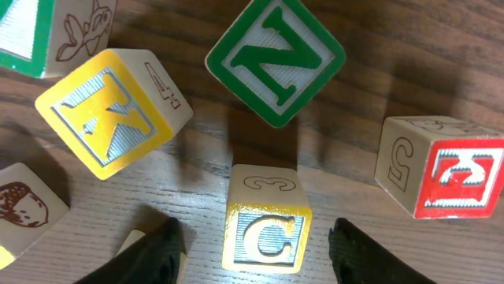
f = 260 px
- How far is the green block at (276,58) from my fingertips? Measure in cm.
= 6.2
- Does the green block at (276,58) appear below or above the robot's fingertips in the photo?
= above
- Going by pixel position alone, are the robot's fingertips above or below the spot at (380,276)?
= above
